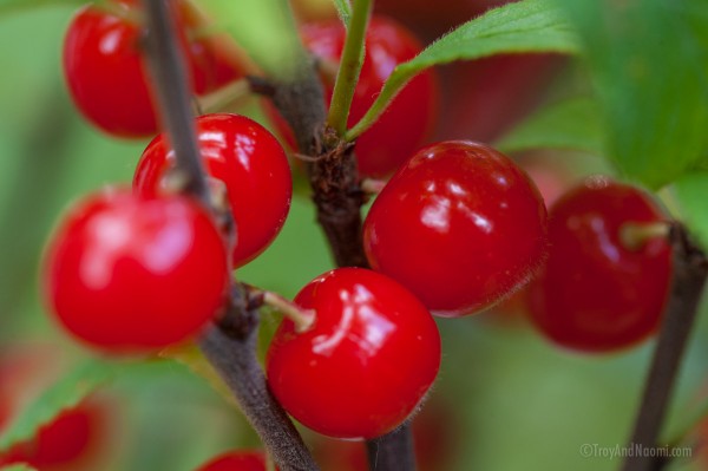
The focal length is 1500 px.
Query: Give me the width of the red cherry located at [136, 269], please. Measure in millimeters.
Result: 10 mm
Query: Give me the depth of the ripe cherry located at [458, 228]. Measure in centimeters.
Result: 11 cm
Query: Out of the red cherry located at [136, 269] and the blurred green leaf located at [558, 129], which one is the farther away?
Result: the blurred green leaf
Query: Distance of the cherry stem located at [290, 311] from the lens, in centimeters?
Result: 10 cm
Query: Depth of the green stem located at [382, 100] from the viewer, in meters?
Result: 0.11 m
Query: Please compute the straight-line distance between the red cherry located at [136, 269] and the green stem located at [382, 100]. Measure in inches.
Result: 1 in
